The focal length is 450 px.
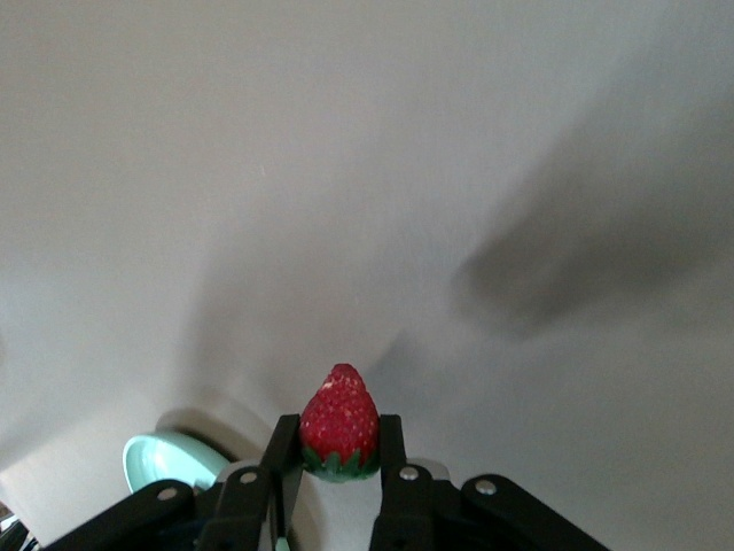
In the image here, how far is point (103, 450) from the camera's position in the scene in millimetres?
486

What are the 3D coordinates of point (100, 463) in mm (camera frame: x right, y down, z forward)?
(-310, 214, 506)

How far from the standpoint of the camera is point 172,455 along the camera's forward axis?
14.65 inches

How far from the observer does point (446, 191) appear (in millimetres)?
188

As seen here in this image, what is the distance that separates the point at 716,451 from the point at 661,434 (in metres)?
0.018

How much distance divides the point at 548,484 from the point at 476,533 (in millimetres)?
135

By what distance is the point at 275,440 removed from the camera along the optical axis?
140 millimetres

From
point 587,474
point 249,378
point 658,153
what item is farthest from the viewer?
point 249,378

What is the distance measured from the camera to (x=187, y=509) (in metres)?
0.107

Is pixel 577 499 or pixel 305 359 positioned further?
pixel 305 359

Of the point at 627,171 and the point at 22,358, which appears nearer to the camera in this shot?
the point at 627,171

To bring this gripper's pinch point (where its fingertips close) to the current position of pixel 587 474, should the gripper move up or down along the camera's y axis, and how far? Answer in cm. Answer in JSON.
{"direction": "down", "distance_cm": 3.1}

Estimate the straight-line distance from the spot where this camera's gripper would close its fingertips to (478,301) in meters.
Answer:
0.085

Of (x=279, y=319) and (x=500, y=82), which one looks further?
(x=279, y=319)

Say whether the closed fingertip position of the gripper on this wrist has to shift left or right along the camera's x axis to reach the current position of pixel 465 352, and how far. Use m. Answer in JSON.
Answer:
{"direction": "right", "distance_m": 0.056}

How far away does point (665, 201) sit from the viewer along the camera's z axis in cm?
15.0

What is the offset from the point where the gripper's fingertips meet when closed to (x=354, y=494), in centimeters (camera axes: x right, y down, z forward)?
(0.1, 8.1, 12.3)

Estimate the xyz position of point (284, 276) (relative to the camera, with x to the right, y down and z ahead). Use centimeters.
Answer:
(-4.8, -0.1, 25.2)

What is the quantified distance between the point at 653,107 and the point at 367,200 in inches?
4.53

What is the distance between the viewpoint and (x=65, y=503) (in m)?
0.633

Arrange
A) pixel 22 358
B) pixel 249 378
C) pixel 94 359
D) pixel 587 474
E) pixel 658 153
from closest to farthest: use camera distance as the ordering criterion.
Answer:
pixel 658 153
pixel 587 474
pixel 249 378
pixel 94 359
pixel 22 358

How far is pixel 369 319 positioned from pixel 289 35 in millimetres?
139

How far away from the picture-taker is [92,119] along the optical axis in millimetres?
283

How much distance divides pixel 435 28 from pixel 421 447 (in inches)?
8.10

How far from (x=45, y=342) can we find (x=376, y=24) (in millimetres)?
468

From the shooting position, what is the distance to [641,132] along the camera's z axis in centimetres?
14.7

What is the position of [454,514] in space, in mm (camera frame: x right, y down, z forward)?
(21, 57, 107)
